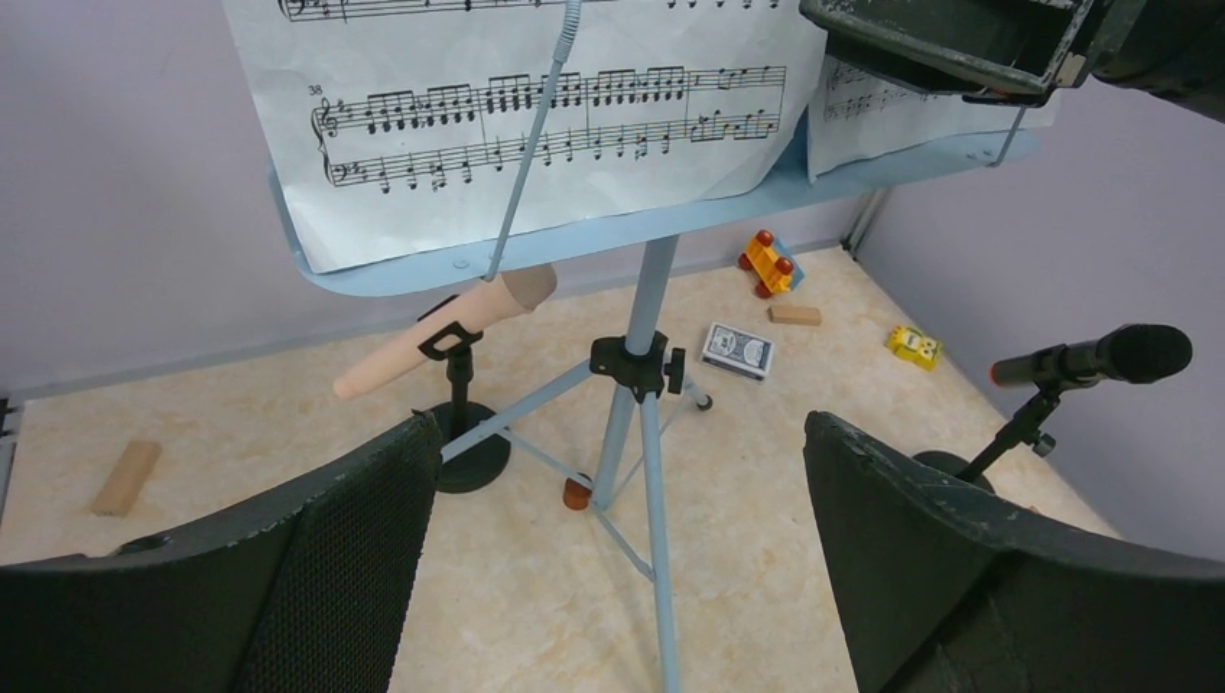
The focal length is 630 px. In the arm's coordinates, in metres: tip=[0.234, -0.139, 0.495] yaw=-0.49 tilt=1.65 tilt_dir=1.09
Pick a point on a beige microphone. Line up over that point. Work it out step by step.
Beige microphone: at (507, 296)
Going straight down, the gripper lands: below the image
Gap right in the image ≈ -0.060 m
Gap up in the image ≈ 0.287 m
Image right, in the arm's axes = (cos(yaw), sin(yaw)) = (cos(-0.49), sin(-0.49)) = (0.882, -0.471)
Image up, in the arm's axes = (-sin(yaw), cos(yaw)) = (0.471, 0.882)
Move = gap right · image right + gap up · image up = -0.060 · (0.882, -0.471) + 0.287 · (0.471, 0.882) = (0.082, 0.281) m
Goal = tip + move = (0.234, -0.139) + (0.082, 0.281) = (0.316, 0.142) m
Distance to move = √(0.082² + 0.281²) = 0.293 m
Lined up before moving (within 0.02 m)? 0.293 ≥ 0.02, so no
